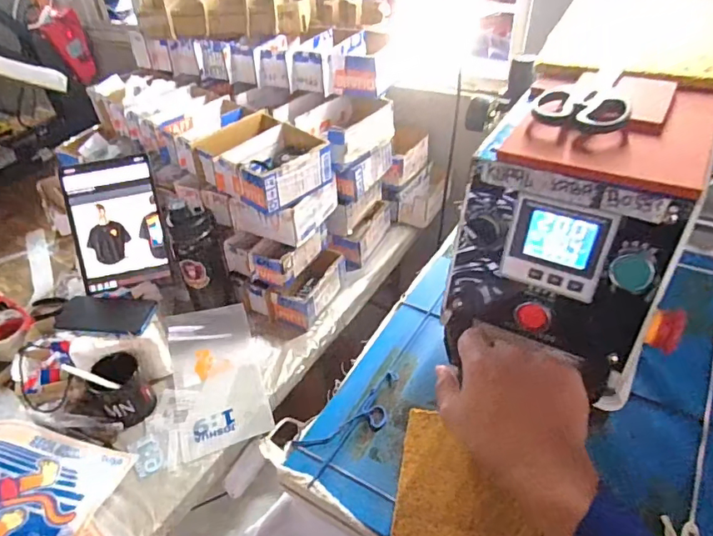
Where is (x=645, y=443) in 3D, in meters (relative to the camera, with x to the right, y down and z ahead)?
(0.309, 0.188, 0.549)

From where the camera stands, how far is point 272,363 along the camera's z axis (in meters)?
0.92

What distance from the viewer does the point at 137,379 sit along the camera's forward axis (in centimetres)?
83.7

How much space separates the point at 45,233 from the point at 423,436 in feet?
4.18

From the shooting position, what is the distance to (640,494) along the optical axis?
510mm

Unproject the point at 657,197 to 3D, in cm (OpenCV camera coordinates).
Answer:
(20.2, -4.7, 34.7)

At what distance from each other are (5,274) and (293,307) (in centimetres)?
84.9

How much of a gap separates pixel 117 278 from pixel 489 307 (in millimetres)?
759

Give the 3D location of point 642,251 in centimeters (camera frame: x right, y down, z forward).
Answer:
(20.0, -1.1, 36.0)

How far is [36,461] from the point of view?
0.72 meters

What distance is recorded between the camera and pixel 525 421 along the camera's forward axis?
358 mm

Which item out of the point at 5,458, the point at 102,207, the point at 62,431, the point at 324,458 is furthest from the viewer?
the point at 102,207

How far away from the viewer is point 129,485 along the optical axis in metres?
0.75

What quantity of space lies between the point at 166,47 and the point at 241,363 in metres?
0.74

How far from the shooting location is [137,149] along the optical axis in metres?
1.08

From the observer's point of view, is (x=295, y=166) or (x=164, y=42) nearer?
(x=295, y=166)

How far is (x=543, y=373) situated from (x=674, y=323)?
0.12 m

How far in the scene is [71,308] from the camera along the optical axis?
98.3 cm

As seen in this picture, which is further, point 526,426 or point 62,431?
point 62,431

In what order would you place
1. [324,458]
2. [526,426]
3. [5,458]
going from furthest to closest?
[5,458] > [324,458] > [526,426]

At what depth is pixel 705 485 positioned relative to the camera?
52.0cm

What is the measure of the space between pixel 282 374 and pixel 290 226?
26.5 cm

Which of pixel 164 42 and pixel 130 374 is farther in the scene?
pixel 164 42
